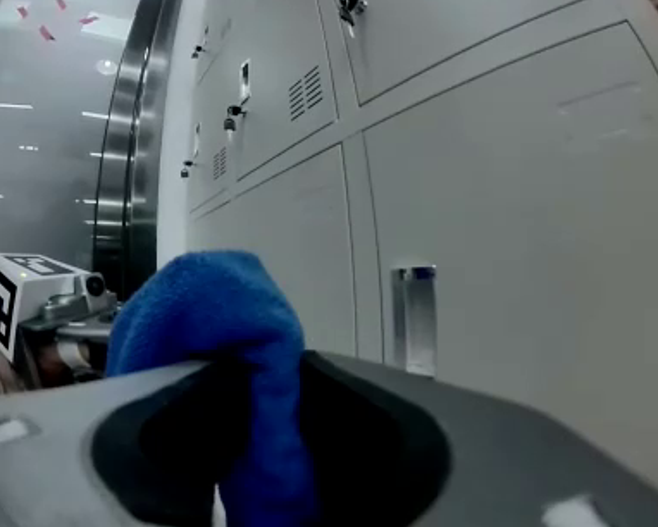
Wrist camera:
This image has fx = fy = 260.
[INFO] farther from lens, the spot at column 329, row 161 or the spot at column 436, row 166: the spot at column 329, row 161
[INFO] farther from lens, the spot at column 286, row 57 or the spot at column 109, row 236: the spot at column 109, row 236
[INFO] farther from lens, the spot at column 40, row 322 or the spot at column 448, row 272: the spot at column 448, row 272
